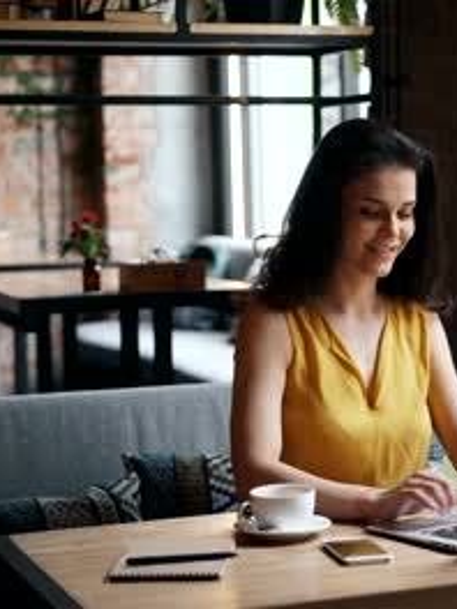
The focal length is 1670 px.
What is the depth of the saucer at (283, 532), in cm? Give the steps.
Edges: (235, 530), (331, 527)
Real size across the view: about 13.8 cm
Size in the image = sqrt((331 - 235)^2 + (530 - 527)^2) = 96 px
Depth = focal length * real size / size in the image = 1670 * 13.8 / 96 = 240.1 cm
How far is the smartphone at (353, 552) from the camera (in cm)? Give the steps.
Edges: (321, 543), (393, 558)
Real size across the view: about 10.1 cm
Size in the image = sqrt((393 - 321)^2 + (558 - 543)^2) = 74 px
Depth = focal length * real size / size in the image = 1670 * 10.1 / 74 = 227.9 cm
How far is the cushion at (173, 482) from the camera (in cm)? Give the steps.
Edges: (138, 489), (234, 480)
Real size across the view: about 17.6 cm
Size in the image = sqrt((234 - 138)^2 + (489 - 480)^2) = 96 px
Depth = focal length * real size / size in the image = 1670 * 17.6 / 96 = 306.2 cm
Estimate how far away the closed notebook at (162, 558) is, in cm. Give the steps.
Edges: (116, 560), (231, 559)
Real size across the view: about 15.6 cm
Size in the image = sqrt((231 - 116)^2 + (560 - 559)^2) = 115 px
Depth = focal length * real size / size in the image = 1670 * 15.6 / 115 = 226.5 cm
